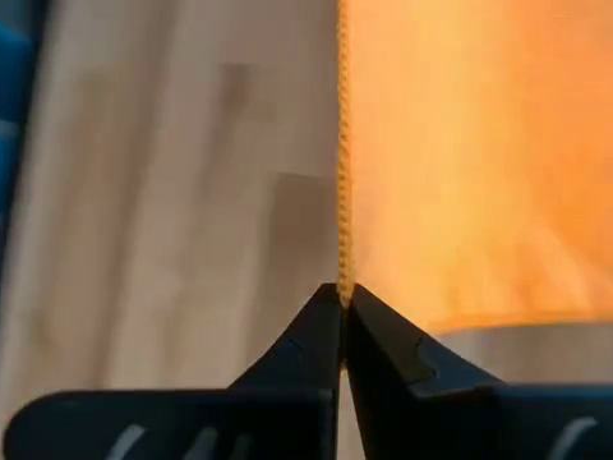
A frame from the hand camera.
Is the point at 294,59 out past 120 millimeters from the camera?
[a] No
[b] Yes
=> [b]
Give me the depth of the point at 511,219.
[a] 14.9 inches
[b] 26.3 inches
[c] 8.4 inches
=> [c]
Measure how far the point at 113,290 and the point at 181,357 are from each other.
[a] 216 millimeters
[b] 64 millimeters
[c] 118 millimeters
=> [b]
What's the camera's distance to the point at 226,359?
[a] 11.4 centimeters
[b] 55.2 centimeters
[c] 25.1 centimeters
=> [c]
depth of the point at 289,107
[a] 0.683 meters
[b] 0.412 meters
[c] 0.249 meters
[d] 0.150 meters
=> [c]
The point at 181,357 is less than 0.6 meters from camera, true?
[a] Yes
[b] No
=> [a]
